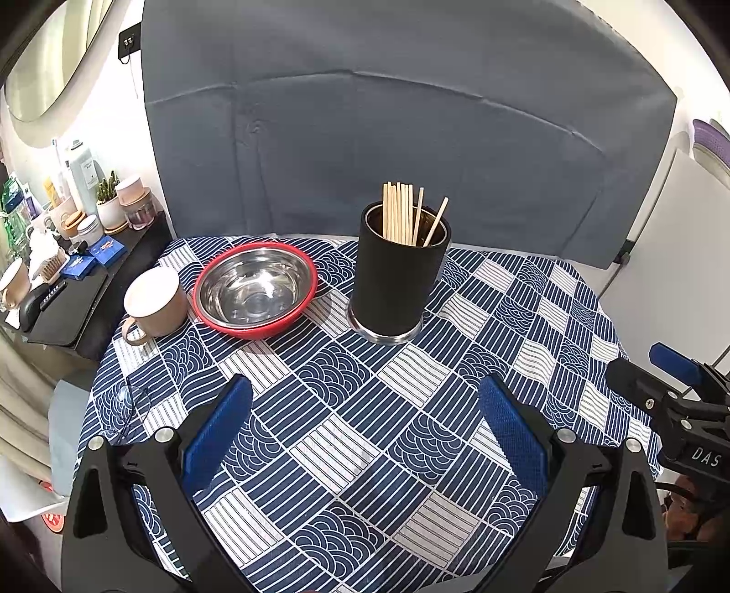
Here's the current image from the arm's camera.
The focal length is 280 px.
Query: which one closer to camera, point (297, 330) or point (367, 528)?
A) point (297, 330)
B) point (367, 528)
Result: B
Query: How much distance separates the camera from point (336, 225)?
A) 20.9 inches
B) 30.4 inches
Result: A
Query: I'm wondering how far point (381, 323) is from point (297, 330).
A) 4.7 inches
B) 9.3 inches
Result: A
